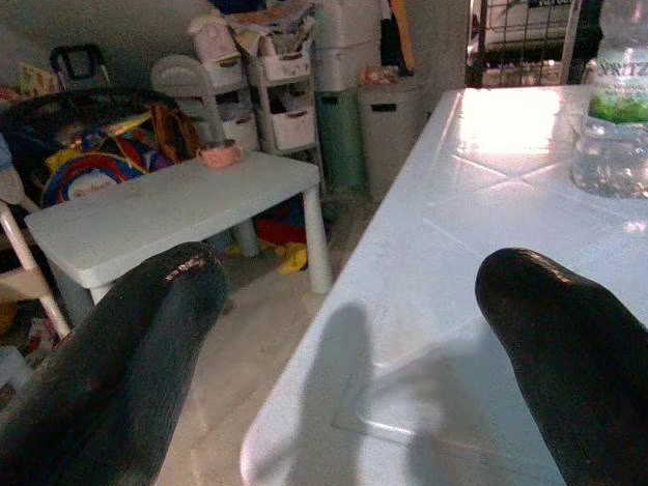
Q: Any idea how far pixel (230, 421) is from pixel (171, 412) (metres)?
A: Somewhere around 1.04 metres.
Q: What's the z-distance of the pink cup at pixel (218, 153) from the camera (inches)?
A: That's 51 inches.
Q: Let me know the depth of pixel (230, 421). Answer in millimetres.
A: That's 1019 millimetres.
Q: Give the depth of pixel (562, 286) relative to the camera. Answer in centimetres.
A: That's 8 centimetres.
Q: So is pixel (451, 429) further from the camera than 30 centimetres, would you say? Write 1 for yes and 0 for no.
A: 0
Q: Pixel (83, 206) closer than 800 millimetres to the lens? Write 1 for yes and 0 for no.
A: 0
